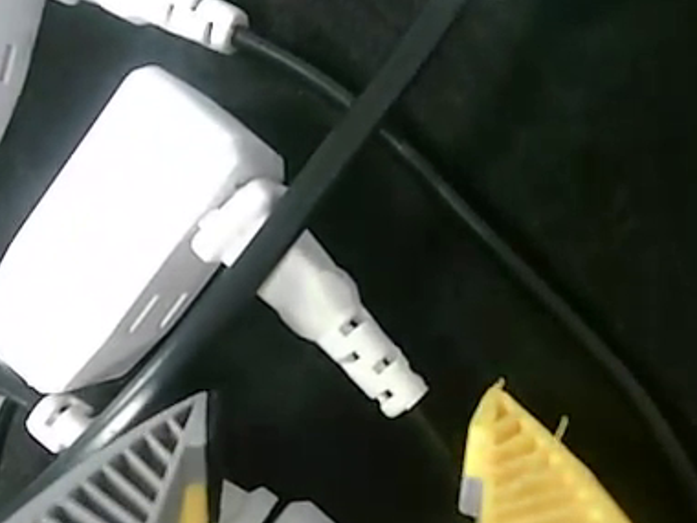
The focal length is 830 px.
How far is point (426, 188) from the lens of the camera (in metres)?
0.129

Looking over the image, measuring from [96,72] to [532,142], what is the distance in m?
0.076

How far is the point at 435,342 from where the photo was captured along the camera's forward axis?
0.132 metres

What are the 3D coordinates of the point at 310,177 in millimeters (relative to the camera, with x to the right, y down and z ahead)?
(-5, -12, 115)

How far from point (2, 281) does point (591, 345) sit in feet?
0.284

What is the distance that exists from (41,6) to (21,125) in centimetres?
2.2

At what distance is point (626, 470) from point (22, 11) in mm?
120

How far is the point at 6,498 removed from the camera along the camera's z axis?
0.151 metres

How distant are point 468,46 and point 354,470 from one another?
0.069 m

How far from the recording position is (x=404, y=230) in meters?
0.133

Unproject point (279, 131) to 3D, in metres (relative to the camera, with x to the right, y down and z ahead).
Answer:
(-0.011, -0.021, 0.138)

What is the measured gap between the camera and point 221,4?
0.417 ft

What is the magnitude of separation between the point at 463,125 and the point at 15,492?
0.342ft

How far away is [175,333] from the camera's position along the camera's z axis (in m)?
0.117

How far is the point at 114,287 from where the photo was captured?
0.116 m

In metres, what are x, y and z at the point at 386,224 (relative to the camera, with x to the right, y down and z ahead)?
(0.006, -0.006, 0.134)

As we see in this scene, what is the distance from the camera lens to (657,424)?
0.121 metres

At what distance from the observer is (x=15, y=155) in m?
0.151
